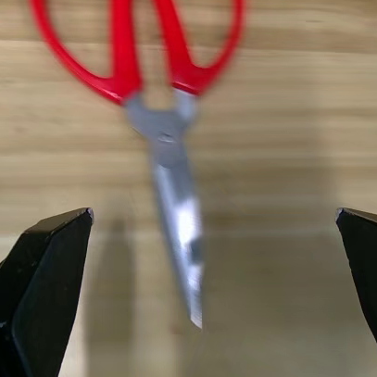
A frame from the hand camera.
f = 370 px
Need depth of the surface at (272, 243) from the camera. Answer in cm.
About 13.6 cm

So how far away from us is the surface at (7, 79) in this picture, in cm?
About 15.0 cm

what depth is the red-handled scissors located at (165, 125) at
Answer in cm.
About 14.4 cm

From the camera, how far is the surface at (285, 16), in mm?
About 178 mm

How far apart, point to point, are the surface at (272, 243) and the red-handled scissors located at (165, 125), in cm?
About 6.1 cm

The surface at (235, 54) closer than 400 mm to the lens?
Yes

